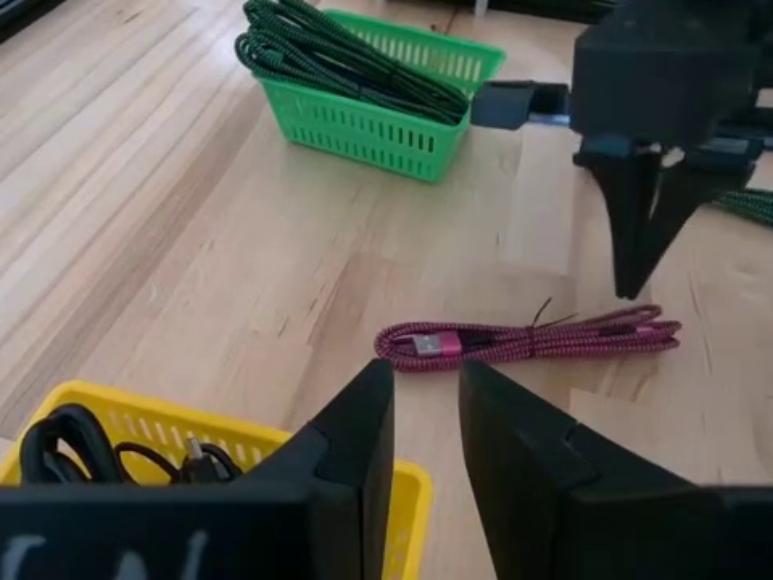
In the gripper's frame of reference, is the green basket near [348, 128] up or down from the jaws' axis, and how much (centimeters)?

up: 4.1 centimeters

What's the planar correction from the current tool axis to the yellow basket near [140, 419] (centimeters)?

left: 10.6 centimeters, down: 6.1 centimeters

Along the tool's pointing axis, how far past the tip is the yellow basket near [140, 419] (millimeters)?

about 79 millimeters

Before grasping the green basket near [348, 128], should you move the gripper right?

no

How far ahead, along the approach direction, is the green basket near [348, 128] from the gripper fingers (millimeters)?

about 277 millimeters

